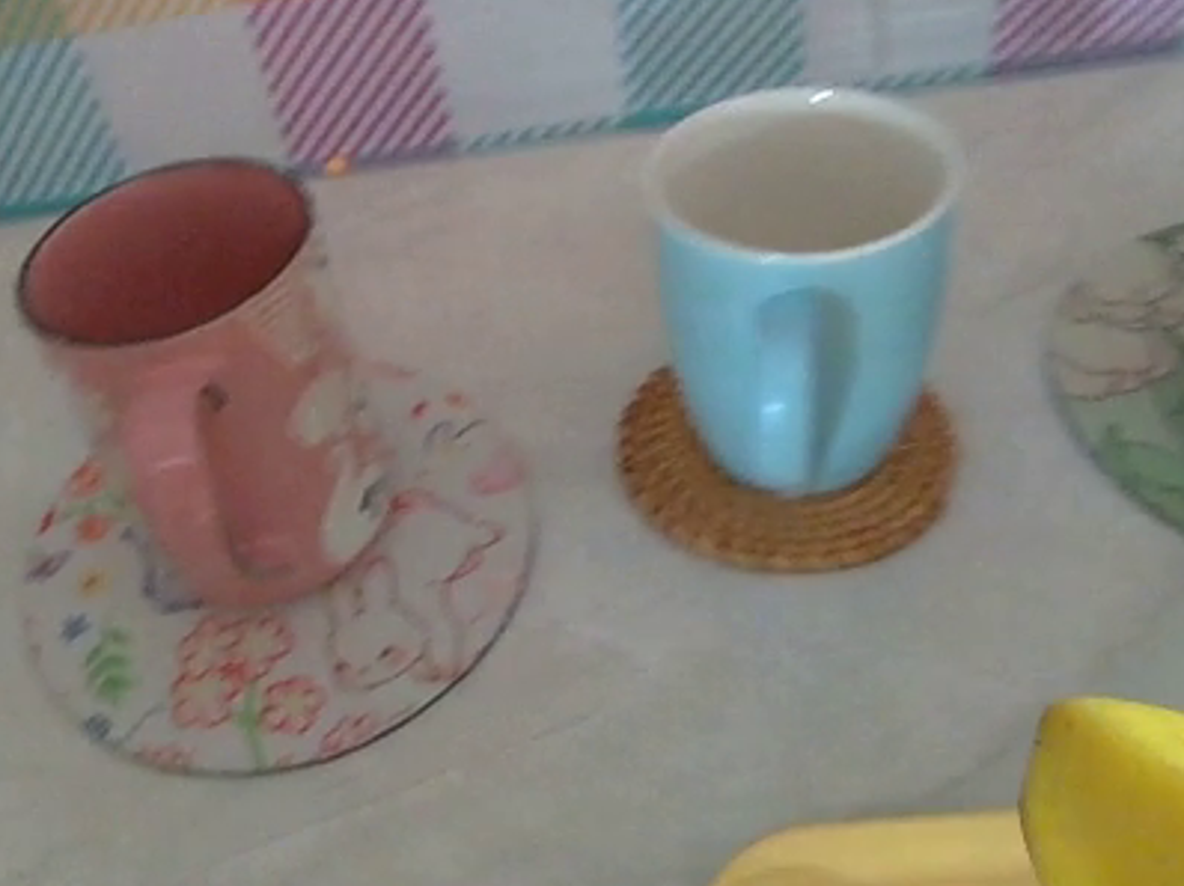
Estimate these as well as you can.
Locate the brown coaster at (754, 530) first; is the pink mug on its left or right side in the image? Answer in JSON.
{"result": "left"}
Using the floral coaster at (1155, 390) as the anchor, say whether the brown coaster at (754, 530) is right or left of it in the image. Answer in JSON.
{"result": "left"}
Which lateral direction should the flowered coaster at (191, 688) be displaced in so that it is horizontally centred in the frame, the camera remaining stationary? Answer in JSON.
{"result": "right"}
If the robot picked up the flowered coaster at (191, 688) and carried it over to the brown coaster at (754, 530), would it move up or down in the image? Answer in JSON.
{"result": "up"}
